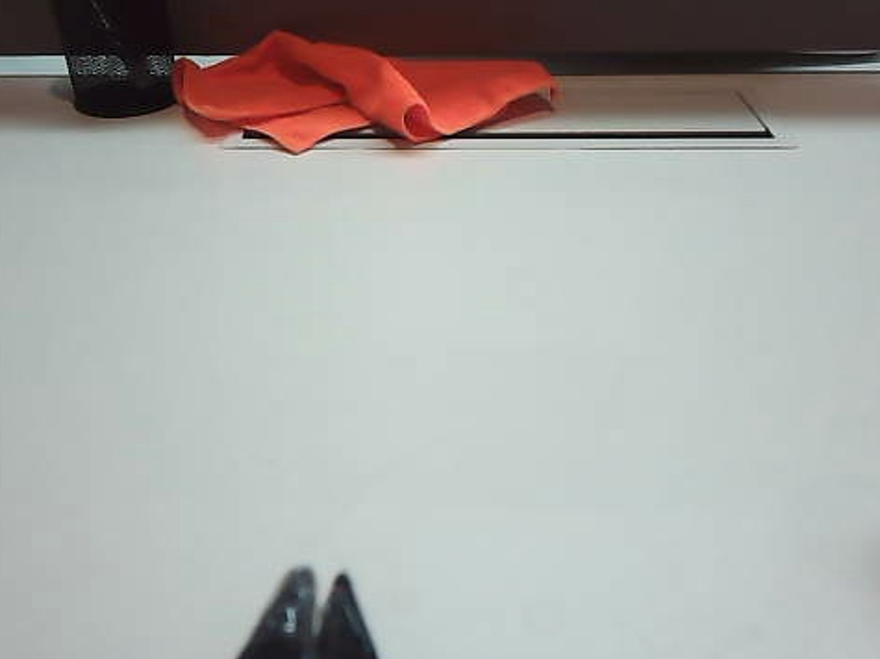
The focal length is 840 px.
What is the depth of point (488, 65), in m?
0.69
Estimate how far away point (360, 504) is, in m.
0.32
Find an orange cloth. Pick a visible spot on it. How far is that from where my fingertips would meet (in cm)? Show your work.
Where the fingertips would meet: pixel (320, 605), depth: about 9.5 cm
Orange cloth: pixel (295, 89), depth: about 67.9 cm
Forward = object depth - fingertip depth = 67.9 - 9.5 = 58.4 cm
Right of the fingertips: about -7.8 cm
Down from the fingertips: about -18.3 cm
Distance = sqrt(forward^2 + right^2 + down^2) = sqrt(58.4^2 + (-7.8)^2 + (-18.3)^2) = 61.7 cm
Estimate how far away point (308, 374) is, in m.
0.38
